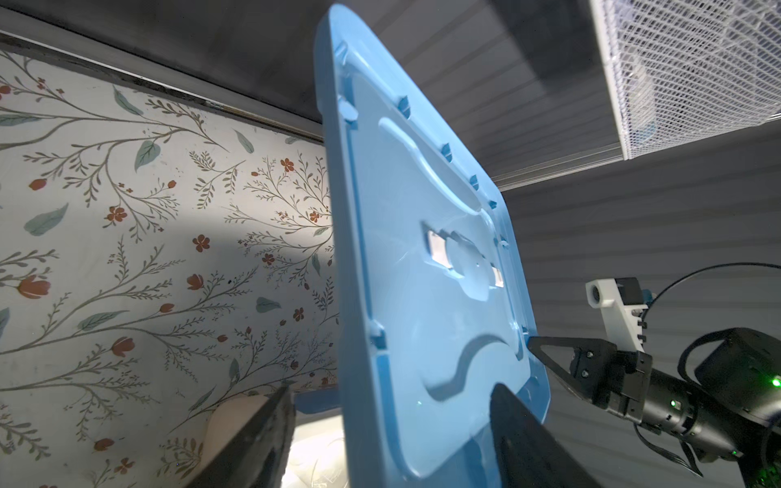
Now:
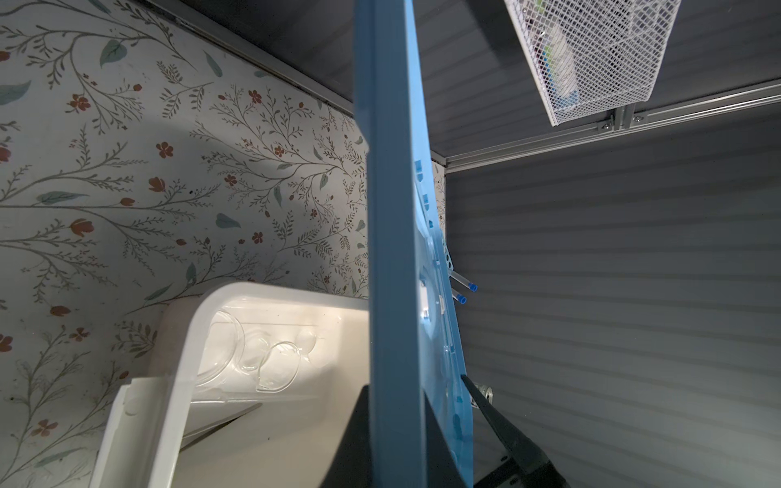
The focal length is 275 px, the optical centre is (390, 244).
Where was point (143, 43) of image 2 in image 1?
[175, 137]
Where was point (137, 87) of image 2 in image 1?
[171, 183]
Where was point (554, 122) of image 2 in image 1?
[628, 157]
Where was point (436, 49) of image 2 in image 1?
[474, 87]
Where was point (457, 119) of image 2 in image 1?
[493, 147]
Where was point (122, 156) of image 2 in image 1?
[159, 260]
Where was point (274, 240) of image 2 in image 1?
[315, 313]
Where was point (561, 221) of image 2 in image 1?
[621, 244]
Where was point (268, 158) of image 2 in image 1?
[304, 227]
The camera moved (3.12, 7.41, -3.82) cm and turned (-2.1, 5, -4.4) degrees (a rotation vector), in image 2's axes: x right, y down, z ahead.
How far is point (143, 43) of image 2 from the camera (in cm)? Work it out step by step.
In image 1: (175, 137)
Lens distortion: small, but non-square pixels can throw off triangulation
Estimated depth ≈ 30.7 cm
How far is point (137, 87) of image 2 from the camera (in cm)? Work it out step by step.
In image 1: (171, 183)
Lens distortion: small, but non-square pixels can throw off triangulation
Estimated depth ≈ 30.2 cm
